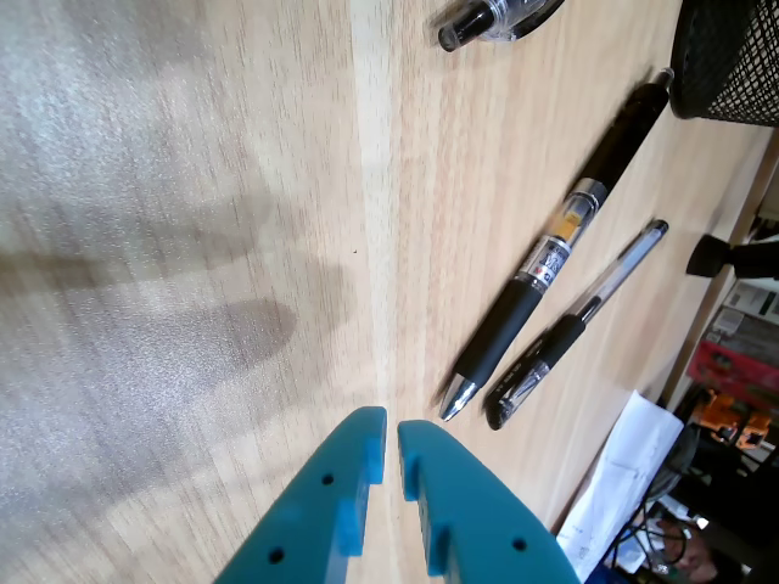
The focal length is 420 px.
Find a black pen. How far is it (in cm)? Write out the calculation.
Position in the image: (517, 301)
Endpoints: (543, 235), (570, 252)
Apparent size = sqrt((570 - 543)^2 + (252 - 235)^2) = 32 px
Actual size ≈ 1.6 cm
Depth = focal length * actual size / apparent size = 420 * 1.6 / 32 = 21.0 cm
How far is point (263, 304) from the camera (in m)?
0.128
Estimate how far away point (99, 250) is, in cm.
9.8
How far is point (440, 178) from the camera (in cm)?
14.9
